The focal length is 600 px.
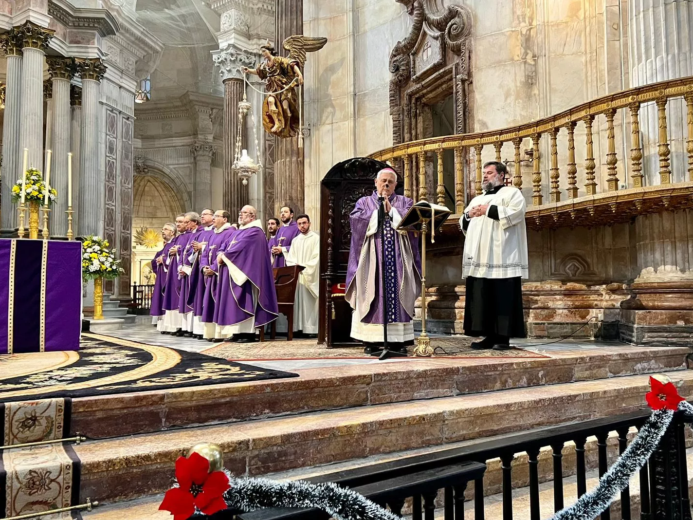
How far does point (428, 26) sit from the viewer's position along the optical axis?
952cm

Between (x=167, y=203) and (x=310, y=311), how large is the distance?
19.4m

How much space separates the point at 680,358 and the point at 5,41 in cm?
1532

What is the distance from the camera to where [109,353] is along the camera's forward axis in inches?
228

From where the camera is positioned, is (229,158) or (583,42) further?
(229,158)

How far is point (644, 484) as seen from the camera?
2254 mm

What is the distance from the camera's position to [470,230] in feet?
21.3

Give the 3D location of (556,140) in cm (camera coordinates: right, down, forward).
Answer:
(264, -149, 754)

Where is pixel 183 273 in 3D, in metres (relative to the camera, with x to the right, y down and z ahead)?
(-2.40, 0.20, 8.91)

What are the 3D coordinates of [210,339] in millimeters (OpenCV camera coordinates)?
(-1789, 1041, 7982)

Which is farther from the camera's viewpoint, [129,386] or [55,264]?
[55,264]

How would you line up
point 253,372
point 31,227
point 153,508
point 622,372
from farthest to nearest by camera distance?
point 31,227, point 622,372, point 253,372, point 153,508

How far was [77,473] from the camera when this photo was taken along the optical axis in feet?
9.09

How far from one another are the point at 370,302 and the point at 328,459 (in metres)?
2.48

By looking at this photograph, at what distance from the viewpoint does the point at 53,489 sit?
271 centimetres

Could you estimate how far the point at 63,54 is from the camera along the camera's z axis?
15.9 meters

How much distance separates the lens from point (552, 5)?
8037 millimetres

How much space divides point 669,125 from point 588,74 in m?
1.63

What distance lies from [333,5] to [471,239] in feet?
22.7

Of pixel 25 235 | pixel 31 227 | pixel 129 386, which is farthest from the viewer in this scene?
pixel 25 235

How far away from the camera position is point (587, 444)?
4.10 metres

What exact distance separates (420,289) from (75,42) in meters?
13.5

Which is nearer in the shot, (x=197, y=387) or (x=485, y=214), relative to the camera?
(x=197, y=387)
